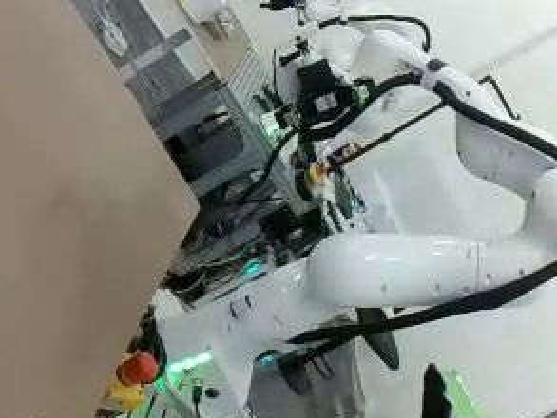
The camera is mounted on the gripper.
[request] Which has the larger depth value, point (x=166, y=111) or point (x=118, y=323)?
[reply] point (x=166, y=111)
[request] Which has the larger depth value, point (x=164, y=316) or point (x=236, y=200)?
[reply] point (x=236, y=200)
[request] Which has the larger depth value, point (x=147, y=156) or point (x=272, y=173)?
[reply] point (x=272, y=173)
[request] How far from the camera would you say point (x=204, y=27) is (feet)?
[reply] 9.0 feet
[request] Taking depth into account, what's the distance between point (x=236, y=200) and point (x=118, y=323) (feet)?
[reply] 7.6 feet
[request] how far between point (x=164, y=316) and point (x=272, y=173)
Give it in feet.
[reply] 5.8 feet
